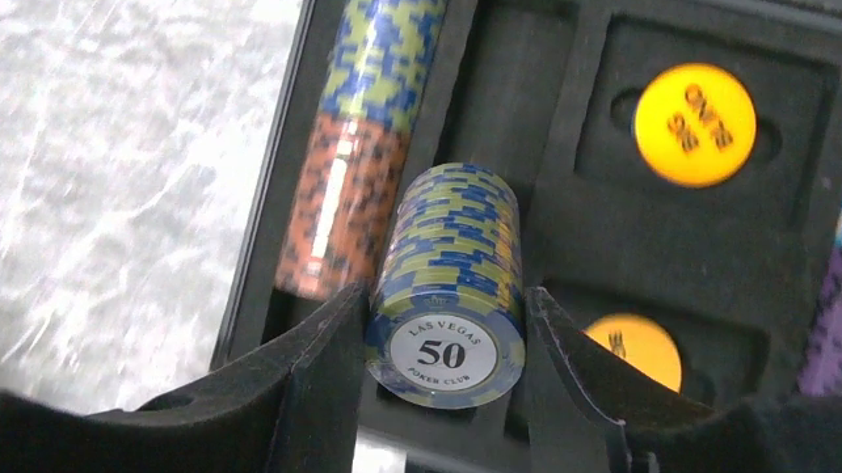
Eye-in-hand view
Between the orange button at pixel 695,112 and the black case at pixel 811,0, the distance is 0.059m.
Side to side, the width of the orange button at pixel 695,112 is about 0.049m.
